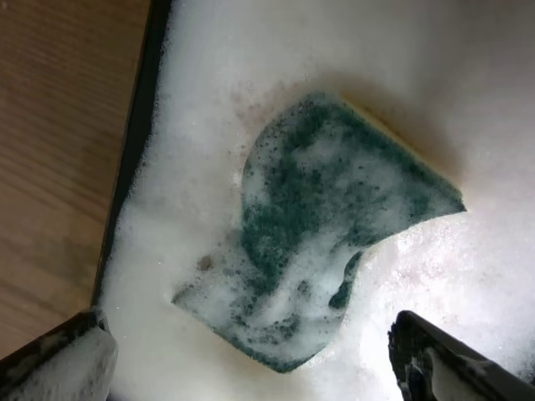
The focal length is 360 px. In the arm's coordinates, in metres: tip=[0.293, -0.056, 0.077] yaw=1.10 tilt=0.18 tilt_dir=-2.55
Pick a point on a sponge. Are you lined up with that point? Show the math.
Sponge: pixel (336, 223)
Spot straight below the gripper: (273, 212)
Offset right in the picture ≈ 0.029 m
Offset up in the picture ≈ -0.002 m
Picture right, in the arm's axes = (cos(yaw), sin(yaw)) = (cos(1.10), sin(1.10)) = (0.454, 0.891)
Picture up, in the arm's axes = (-sin(yaw), cos(yaw)) = (-0.891, 0.454)
Move = offset right × picture right + offset up × picture up = 0.029 × (0.454, 0.891) + (-0.002) × (-0.891, 0.454) = (0.015, 0.025) m
New position = tip + move = (0.293, -0.056) + (0.015, 0.025) = (0.308, -0.031) m
Distance to move = √(0.015² + 0.025²) = 0.029 m
Lined up (within 0.02 m)? 0.029 ≥ 0.02, so no
